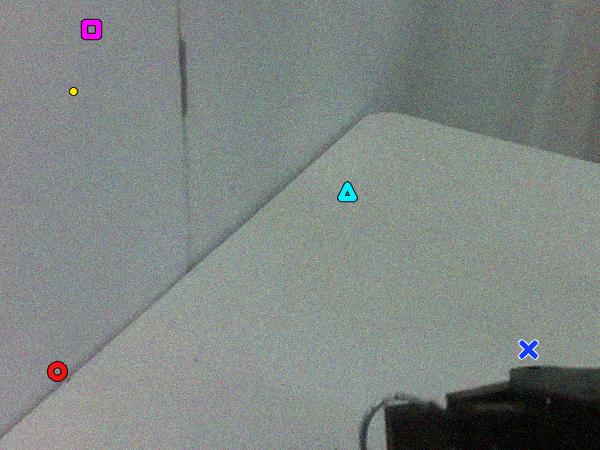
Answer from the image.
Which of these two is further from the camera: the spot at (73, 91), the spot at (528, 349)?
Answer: spot at (528, 349)
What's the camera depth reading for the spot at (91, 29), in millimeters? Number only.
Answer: 501
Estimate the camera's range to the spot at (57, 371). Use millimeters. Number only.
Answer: 569
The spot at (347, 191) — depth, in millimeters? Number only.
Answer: 748
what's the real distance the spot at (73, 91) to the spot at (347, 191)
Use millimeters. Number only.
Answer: 280
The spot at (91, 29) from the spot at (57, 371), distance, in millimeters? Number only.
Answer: 177
